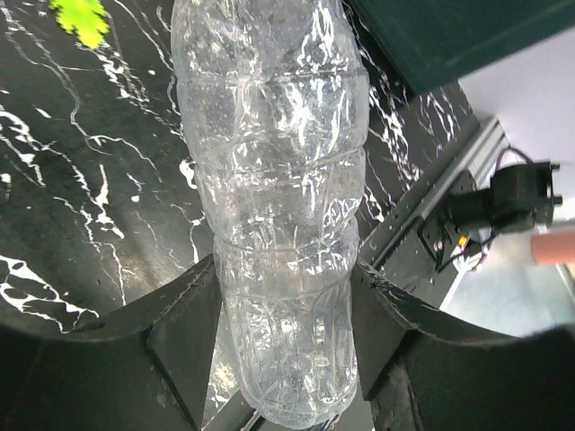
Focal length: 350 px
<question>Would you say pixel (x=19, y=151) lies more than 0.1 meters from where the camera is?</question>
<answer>Yes</answer>
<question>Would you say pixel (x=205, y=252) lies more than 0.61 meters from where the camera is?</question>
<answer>No</answer>
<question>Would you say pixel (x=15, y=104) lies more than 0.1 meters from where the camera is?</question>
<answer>Yes</answer>
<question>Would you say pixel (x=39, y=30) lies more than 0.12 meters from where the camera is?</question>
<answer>Yes</answer>
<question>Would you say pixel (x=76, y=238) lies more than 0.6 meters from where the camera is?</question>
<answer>No</answer>
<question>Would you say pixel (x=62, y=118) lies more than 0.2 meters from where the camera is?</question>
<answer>Yes</answer>
